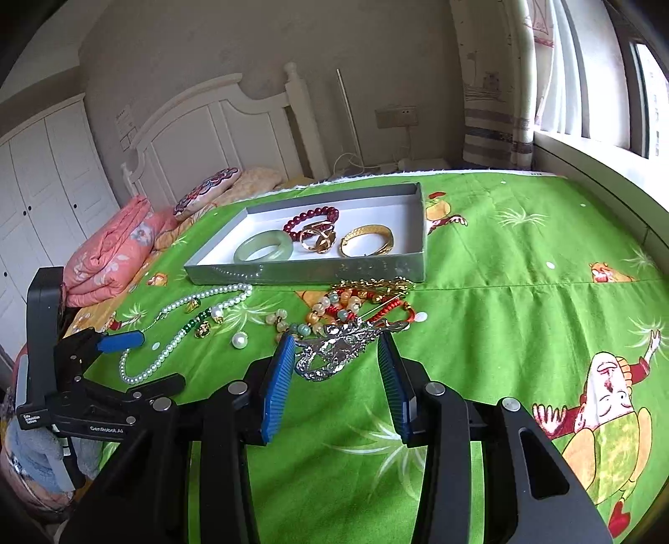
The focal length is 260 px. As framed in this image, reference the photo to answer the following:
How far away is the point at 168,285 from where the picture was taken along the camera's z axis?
337 millimetres

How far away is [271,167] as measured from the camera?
1150mm

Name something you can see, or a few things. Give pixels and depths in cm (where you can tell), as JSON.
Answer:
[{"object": "silver brooch", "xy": [338, 349]}, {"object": "gray tray", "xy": [309, 270], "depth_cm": 23.6}]

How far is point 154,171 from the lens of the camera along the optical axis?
129.1 cm

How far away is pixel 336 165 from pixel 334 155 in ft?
0.179

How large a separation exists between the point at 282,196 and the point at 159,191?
4.842 ft

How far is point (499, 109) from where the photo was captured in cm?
52.6

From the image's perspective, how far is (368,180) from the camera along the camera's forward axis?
0.454 m

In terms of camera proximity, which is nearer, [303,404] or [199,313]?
[303,404]

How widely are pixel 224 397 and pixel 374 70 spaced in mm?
1153

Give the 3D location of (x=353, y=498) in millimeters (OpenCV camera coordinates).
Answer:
(9, 117, 99)

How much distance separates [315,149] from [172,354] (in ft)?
3.450

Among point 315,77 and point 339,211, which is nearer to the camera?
point 339,211

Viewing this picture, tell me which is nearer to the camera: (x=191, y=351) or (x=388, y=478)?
(x=388, y=478)

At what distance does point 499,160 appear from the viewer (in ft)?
2.014

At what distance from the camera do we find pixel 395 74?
0.785 m

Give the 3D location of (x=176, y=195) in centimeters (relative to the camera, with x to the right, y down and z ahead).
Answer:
(-103.5, -52.7, 138.2)

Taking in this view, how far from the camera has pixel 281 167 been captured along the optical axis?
1.145 metres
